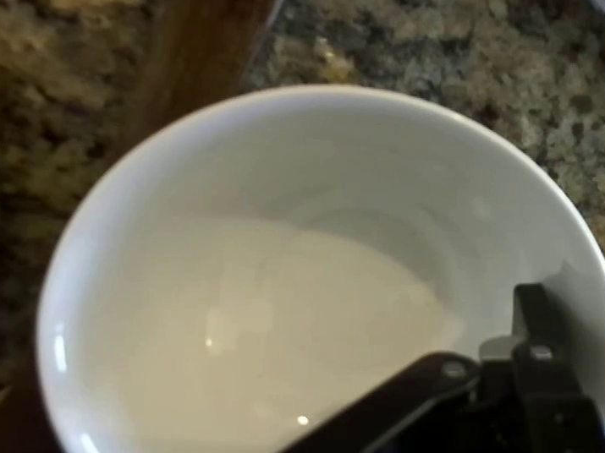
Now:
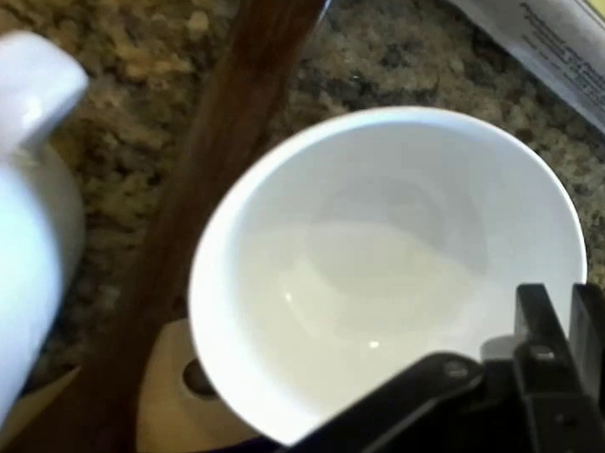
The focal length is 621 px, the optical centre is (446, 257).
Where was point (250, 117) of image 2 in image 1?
[219, 67]
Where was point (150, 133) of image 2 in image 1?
[87, 88]
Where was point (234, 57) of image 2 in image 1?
out of view
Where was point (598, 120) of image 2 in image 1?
out of view
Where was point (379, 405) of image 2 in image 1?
on the gripper
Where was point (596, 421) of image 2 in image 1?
on the gripper
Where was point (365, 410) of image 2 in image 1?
on the gripper
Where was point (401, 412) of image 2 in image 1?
on the gripper
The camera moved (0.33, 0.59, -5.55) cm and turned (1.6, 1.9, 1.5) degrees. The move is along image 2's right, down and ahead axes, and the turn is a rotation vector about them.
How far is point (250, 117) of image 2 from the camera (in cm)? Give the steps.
Same point in image 1: (219, 67)
Lens distortion: small
With the camera's turn undone = (219, 67) rotated by (-1.6, -1.9, -1.5) degrees = (193, 90)
Shift in x = 193 - 250 = -57 px
Pixels from centre = 193 - 446 = -253 px
Depth = (focal length × move right - pixels from centre × move ahead) / shift = (621 × 0.33 - (-253) × (-5.55)) / (-57) = (204.93 - 1404.15) / (-57) = -1199.22 / (-57) = 21.0 cm
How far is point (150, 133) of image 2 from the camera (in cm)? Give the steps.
Same point in image 1: (87, 88)
Lens distortion: small
With the camera's turn undone = (87, 88) rotated by (-1.6, -1.9, -1.5) degrees = (57, 113)
Shift in x = 57 - 150 = -93 px
Pixels from centre = 57 - 446 = -389 px
Depth = (focal length × move right - pixels from centre × move ahead) / shift = (621 × 0.33 - (-389) × (-5.55)) / (-93) = (204.93 - 2158.95) / (-93) = -1954.02 / (-93) = 21.0 cm
